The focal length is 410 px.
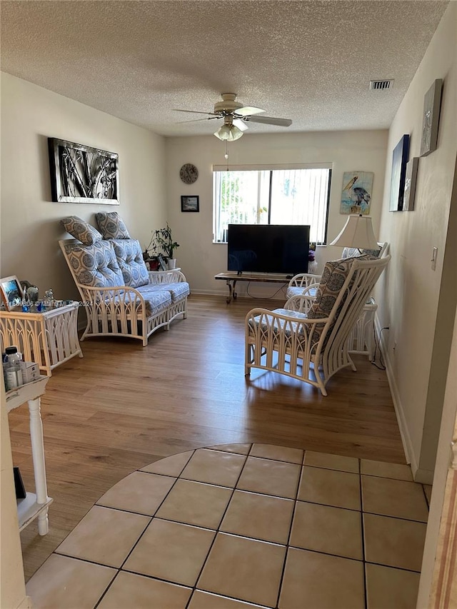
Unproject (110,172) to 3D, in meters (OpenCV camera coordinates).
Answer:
(-1.45, -1.62, 5.01)

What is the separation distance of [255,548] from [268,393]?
4.84 ft

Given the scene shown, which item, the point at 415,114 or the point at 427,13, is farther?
the point at 415,114

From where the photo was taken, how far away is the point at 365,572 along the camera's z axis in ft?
5.11

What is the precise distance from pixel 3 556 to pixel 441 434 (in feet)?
4.37

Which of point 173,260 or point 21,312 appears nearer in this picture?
point 21,312

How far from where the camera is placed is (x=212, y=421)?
2.66 meters

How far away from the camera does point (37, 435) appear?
167 centimetres

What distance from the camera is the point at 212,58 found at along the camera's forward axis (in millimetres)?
3018

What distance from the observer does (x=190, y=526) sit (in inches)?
70.0

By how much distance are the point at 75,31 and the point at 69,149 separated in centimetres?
176

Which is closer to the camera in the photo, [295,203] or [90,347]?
[90,347]

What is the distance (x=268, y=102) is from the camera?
423 centimetres

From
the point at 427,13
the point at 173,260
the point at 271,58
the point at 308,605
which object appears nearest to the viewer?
the point at 308,605

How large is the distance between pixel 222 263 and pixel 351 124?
276 cm

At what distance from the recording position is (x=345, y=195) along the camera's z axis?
5.95 m

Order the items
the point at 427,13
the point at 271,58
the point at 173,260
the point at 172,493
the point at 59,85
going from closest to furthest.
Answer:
the point at 172,493, the point at 427,13, the point at 271,58, the point at 59,85, the point at 173,260

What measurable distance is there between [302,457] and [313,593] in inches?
32.9

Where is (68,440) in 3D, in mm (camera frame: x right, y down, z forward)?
(-952, 813, 2430)

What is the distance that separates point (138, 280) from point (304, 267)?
2424 mm

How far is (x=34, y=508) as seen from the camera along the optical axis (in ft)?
5.48

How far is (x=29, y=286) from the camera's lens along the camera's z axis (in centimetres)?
358

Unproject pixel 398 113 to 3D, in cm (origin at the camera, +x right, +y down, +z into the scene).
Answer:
(185, -209, 445)
